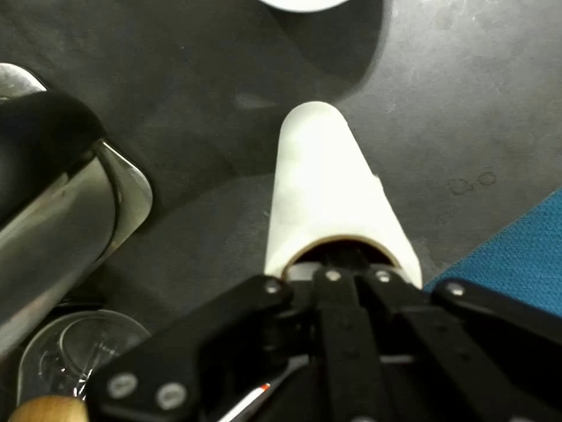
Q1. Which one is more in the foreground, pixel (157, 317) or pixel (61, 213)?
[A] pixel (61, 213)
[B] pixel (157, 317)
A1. [A]

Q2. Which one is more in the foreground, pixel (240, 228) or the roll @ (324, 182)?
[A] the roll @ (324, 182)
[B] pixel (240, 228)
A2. [A]

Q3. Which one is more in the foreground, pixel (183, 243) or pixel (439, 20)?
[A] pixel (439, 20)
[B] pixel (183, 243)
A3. [A]

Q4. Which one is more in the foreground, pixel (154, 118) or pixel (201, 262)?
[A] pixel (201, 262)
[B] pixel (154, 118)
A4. [B]

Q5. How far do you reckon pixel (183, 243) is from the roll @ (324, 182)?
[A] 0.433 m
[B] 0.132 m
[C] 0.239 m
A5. [C]

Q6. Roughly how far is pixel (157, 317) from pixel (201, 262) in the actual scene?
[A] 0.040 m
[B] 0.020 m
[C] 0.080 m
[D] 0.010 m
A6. [C]

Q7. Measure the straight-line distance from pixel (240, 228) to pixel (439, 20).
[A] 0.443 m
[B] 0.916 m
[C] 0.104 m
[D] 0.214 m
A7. [D]

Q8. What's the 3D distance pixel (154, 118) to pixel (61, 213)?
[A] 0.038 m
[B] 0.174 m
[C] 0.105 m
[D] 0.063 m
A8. [C]

